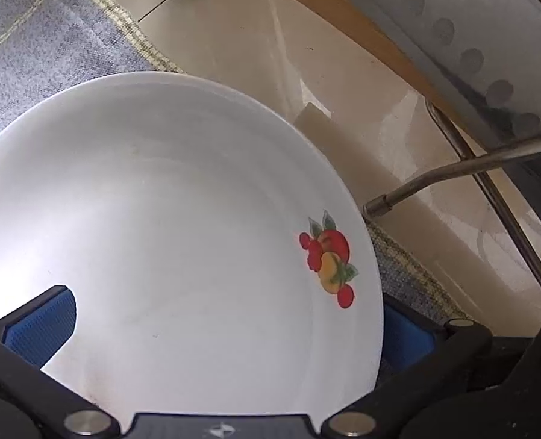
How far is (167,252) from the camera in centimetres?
17.0

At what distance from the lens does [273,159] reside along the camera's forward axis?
0.152m

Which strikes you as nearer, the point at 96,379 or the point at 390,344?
the point at 390,344

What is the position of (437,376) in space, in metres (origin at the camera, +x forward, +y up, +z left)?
(0.073, -0.028, -0.030)

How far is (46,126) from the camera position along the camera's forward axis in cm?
16.6

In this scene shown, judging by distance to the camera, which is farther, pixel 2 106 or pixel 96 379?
pixel 2 106

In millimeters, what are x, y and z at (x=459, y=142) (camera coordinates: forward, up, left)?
(126, 22, -58)

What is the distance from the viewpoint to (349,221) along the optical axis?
13.7cm

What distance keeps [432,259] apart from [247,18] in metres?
0.140

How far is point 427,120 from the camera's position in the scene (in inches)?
6.92

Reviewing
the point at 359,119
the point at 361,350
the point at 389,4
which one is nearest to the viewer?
the point at 389,4

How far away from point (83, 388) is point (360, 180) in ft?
0.449

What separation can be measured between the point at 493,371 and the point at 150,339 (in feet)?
0.403

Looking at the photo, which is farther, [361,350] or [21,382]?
[361,350]

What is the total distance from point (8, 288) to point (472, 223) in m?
0.196

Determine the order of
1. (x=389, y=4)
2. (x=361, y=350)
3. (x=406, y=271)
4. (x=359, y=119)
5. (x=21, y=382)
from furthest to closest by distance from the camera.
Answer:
1. (x=359, y=119)
2. (x=406, y=271)
3. (x=361, y=350)
4. (x=389, y=4)
5. (x=21, y=382)

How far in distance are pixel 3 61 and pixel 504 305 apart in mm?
285

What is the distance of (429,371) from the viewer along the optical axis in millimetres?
76

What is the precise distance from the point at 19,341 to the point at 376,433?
8.6cm

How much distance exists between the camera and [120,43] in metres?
0.203

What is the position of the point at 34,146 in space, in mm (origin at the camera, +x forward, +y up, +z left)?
(168, 30, 99)

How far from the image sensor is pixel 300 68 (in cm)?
19.1

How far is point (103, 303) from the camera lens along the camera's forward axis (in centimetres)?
16.9
